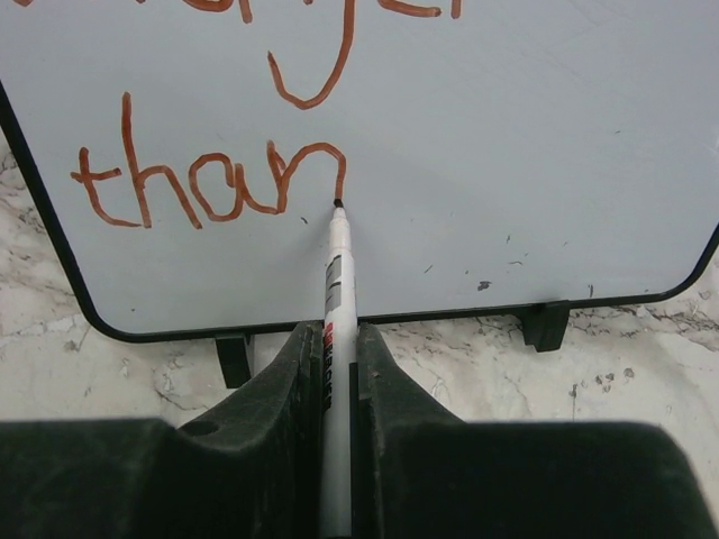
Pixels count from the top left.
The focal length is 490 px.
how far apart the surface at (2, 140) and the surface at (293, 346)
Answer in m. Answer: Roughly 0.255 m
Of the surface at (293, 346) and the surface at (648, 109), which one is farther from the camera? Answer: The surface at (648, 109)
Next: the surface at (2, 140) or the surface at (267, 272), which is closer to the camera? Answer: The surface at (267, 272)
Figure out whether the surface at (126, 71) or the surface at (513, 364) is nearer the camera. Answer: The surface at (126, 71)
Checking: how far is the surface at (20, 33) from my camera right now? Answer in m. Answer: Roughly 0.143 m
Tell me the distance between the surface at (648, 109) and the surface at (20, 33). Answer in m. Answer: Roughly 0.213 m
